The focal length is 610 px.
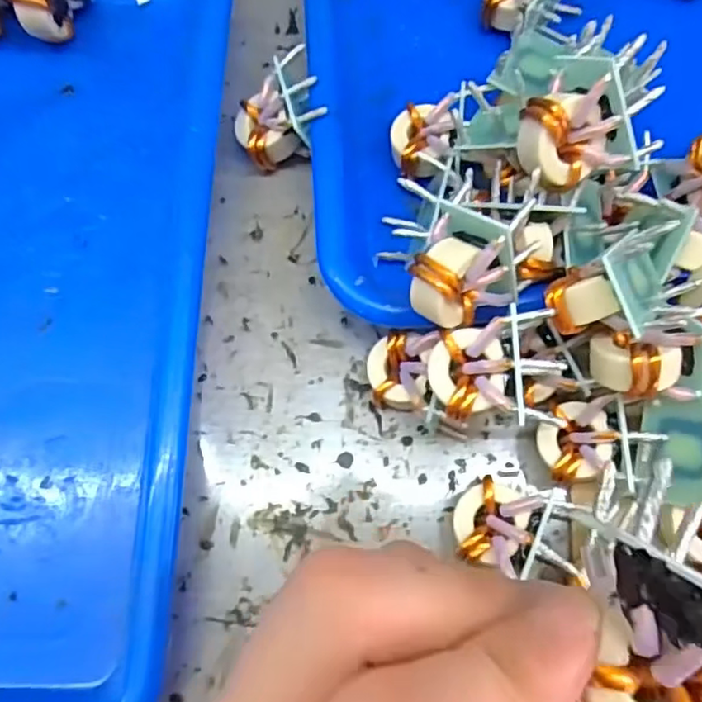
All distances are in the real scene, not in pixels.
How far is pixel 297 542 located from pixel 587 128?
172 mm

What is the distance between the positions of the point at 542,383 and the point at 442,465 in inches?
1.90

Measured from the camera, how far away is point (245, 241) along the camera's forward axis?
0.26m

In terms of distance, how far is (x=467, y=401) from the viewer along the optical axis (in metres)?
0.20

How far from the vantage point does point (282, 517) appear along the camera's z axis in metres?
0.22

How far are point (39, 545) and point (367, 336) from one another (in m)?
0.14

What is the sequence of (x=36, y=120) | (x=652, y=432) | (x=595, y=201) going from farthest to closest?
(x=36, y=120)
(x=595, y=201)
(x=652, y=432)

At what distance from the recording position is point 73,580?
211 mm

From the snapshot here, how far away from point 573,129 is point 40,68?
0.23 m

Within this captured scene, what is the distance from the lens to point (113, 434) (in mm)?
227

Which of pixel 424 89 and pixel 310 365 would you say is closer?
pixel 310 365

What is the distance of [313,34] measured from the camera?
0.824 feet

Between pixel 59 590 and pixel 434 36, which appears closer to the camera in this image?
pixel 59 590

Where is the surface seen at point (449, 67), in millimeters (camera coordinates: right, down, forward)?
(45, -129, 279)

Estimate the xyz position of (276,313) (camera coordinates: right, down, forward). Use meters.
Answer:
(-0.030, -0.015, 0.248)

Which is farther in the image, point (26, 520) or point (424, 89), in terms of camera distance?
point (424, 89)

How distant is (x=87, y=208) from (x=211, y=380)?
9.0 cm

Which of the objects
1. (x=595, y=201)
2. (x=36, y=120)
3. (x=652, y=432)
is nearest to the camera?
(x=652, y=432)

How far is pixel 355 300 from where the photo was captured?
218 millimetres

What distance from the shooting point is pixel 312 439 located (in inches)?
9.17

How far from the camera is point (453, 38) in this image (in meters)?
0.28

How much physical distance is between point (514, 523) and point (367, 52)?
0.21 meters

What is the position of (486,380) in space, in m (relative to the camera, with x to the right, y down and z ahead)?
(0.044, 0.010, 0.199)
